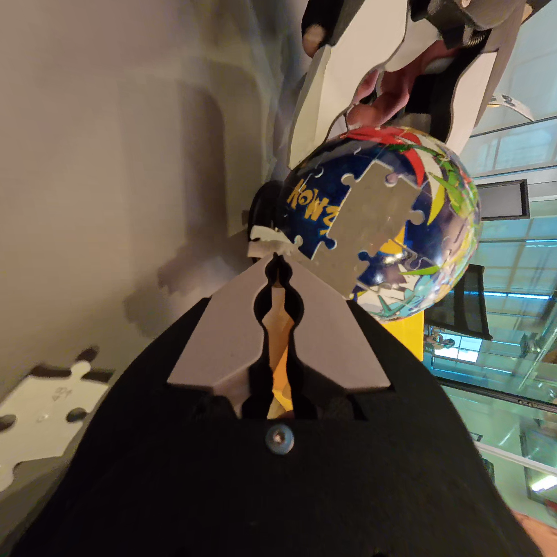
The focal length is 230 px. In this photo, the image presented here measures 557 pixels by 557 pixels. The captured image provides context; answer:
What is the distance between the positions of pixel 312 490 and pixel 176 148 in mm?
146

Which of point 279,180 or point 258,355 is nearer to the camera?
point 258,355

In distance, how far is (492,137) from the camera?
3.691m

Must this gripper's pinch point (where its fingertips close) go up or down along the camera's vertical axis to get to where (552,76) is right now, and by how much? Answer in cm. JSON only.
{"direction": "up", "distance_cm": 257.4}

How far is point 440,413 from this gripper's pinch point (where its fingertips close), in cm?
11.3

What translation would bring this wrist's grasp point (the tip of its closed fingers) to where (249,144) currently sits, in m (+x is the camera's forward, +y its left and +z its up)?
(0.016, 0.022, 0.082)

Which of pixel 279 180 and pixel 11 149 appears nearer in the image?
pixel 11 149

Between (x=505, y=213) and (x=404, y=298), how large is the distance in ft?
5.301

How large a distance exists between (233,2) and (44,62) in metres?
0.134

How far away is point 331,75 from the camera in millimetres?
116

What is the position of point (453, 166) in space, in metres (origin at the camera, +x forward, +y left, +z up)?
(0.113, -0.085, 0.054)

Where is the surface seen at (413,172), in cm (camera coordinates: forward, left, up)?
(10.6, -6.2, 4.8)

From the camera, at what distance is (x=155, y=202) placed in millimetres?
115

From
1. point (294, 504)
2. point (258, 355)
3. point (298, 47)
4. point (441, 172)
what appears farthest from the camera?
point (298, 47)

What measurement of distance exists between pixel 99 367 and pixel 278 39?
0.858ft

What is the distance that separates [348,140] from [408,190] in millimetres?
43

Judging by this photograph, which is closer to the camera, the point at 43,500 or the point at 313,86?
the point at 43,500

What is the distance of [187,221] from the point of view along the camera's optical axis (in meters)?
0.130

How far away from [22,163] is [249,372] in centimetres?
10.2

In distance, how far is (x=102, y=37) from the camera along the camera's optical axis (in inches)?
3.71

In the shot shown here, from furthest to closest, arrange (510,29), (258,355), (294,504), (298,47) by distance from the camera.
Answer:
(298,47) > (510,29) > (258,355) > (294,504)

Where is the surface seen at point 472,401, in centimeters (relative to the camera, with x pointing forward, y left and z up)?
(443.8, -367.8, -232.8)

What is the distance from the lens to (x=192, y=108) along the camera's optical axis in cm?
12.9

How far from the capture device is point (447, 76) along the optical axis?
0.145m

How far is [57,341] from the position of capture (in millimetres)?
88

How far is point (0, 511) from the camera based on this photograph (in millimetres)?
78

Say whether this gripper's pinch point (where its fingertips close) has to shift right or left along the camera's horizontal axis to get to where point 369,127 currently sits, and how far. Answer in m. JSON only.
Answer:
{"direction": "right", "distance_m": 0.049}
